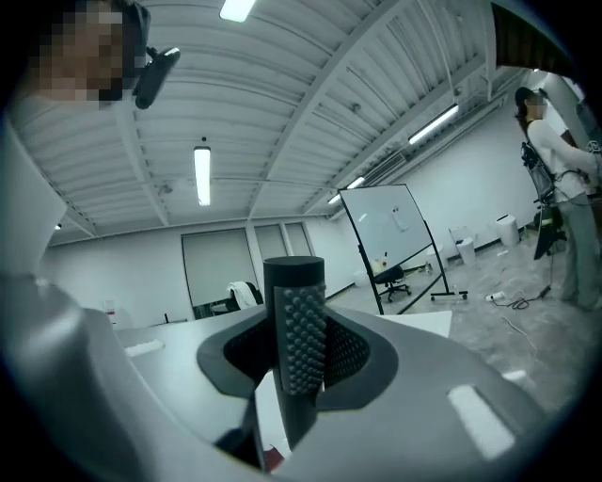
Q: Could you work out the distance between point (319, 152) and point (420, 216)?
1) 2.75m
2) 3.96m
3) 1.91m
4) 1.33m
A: 3
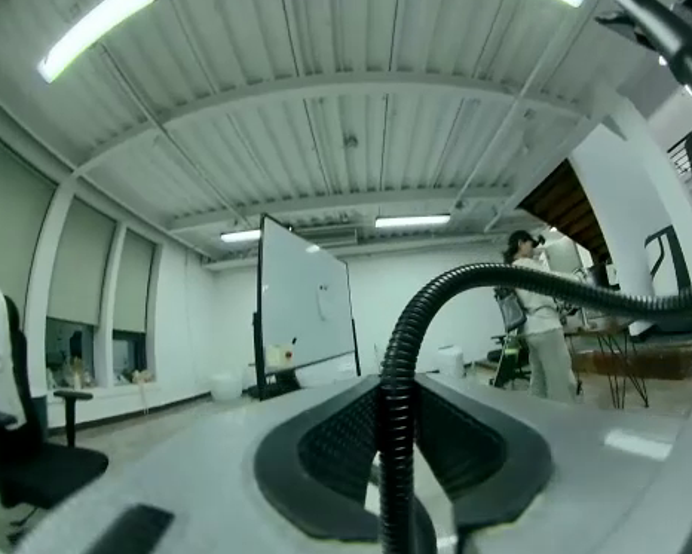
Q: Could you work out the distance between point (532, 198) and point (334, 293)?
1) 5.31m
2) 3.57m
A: 2
